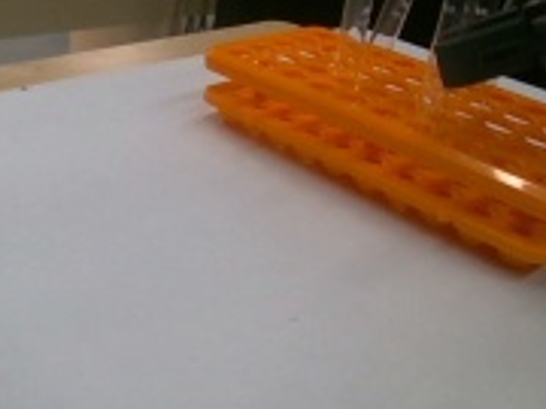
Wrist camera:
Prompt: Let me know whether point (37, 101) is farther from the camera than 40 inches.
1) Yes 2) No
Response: 2

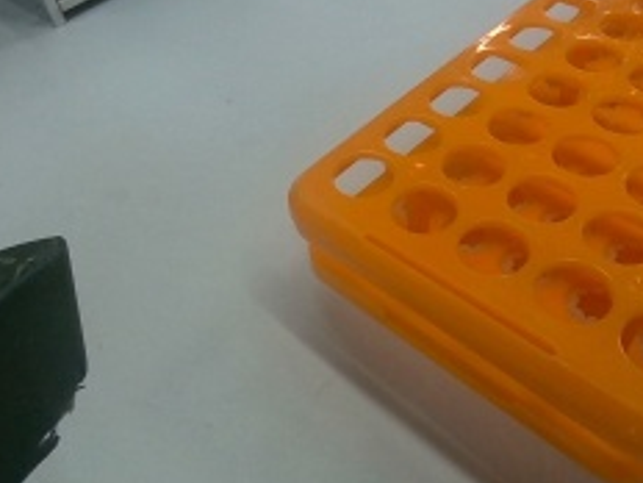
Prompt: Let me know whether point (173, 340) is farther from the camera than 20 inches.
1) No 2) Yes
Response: 1

